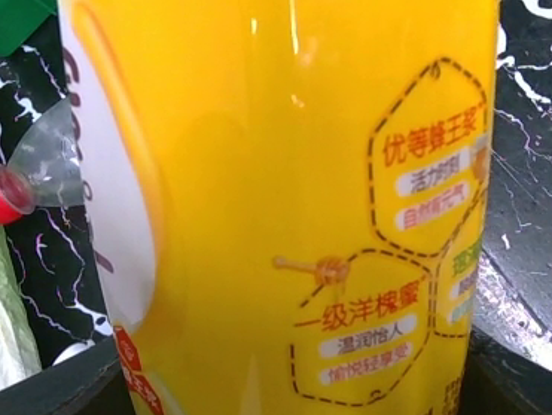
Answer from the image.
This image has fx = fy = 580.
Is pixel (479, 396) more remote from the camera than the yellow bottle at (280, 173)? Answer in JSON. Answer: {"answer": true}
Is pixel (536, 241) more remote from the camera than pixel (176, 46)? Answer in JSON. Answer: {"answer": true}
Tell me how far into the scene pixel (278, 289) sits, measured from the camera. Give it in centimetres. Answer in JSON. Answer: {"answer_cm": 7.0}
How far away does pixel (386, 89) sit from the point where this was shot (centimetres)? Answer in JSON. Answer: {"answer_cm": 6.4}
